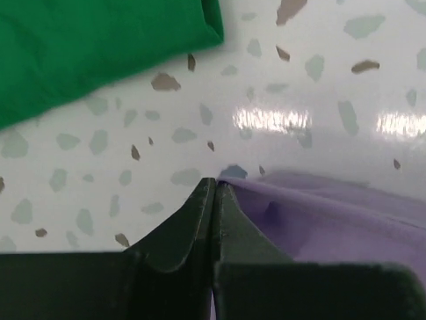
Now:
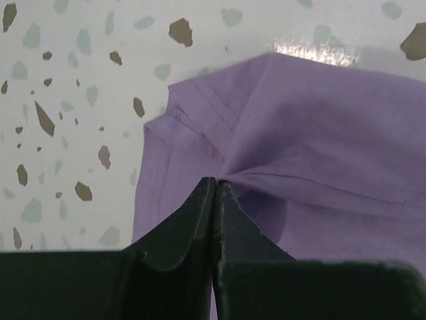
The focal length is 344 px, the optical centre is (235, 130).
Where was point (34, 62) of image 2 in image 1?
[25, 238]
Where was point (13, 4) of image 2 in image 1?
[0, 178]
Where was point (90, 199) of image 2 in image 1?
out of view
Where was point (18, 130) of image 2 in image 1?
hidden
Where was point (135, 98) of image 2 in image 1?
hidden
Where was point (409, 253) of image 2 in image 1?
out of view
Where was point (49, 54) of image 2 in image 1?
[43, 231]
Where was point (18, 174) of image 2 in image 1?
out of view
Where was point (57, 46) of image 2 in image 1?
[53, 223]
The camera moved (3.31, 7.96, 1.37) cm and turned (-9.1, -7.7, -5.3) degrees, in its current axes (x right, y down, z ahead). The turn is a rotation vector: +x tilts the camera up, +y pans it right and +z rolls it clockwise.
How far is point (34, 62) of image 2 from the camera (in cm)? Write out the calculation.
In image 1: (25, 238)
Lens distortion: small
With the camera's turn undone = (25, 238) rotated by (9.1, 7.7, 5.3) degrees = (84, 160)
Shift in y = 160 − 62 = 98 px
Pixels from centre = 160 − 130 = 30 px
Depth = (focal length × move down − pixels from centre × move ahead) / shift = (344 × 7.96 − 30 × 1.37) / 98 = (2738.24 − 41.1) / 98 = 2697.14 / 98 = 27.5 cm
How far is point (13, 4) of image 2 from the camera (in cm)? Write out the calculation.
In image 1: (0, 178)
Lens distortion: small
With the camera's turn undone = (0, 178) rotated by (9.1, 7.7, 5.3) degrees = (63, 103)
Shift in y = 103 − 4 = 99 px
Pixels from centre = 103 − 130 = -27 px
Depth = (focal length × move down − pixels from centre × move ahead) / shift = (344 × 7.96 − (-27) × 1.37) / 99 = (2738.24 − (-36.99)) / 99 = 2775.23 / 99 = 28.0 cm
